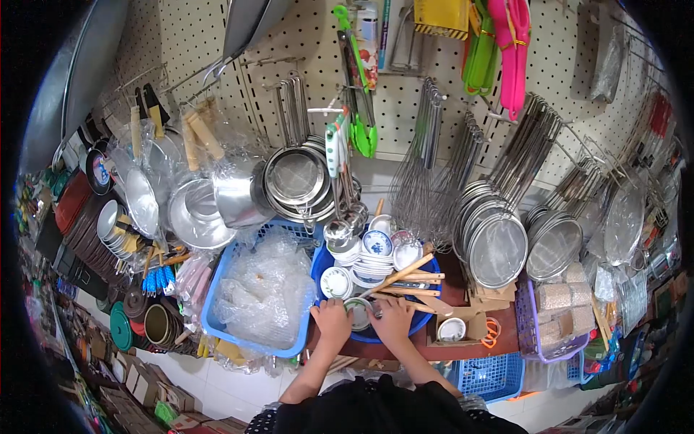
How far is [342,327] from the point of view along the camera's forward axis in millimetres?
460

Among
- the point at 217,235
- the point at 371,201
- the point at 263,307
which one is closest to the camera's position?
the point at 217,235

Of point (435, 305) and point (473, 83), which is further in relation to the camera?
point (435, 305)

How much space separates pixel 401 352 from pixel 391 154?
1.432 feet

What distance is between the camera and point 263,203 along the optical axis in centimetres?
44.2

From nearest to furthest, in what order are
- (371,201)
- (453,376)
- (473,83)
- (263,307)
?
(473,83)
(263,307)
(371,201)
(453,376)

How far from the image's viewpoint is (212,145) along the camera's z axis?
0.342 metres

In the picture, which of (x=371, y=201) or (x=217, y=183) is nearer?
(x=217, y=183)

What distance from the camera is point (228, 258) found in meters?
0.615

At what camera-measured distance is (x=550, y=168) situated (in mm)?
400

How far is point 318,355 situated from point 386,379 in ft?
0.675

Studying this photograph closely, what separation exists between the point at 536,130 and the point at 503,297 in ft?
1.674

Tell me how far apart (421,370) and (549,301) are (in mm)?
445

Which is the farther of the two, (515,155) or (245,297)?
(245,297)

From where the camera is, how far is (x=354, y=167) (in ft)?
1.864

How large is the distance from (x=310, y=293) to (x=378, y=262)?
0.609 ft

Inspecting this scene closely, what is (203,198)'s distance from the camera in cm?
44.9

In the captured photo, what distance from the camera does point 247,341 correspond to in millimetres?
440

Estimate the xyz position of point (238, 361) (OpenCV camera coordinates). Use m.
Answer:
(-0.559, 0.684, 0.790)

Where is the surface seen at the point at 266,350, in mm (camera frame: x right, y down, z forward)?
(-214, 313, 432)

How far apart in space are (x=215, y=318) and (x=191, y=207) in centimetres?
31.6

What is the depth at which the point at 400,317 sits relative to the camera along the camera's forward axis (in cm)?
44.7

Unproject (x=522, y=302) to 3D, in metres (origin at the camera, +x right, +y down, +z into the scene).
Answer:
(0.569, 0.288, 0.562)
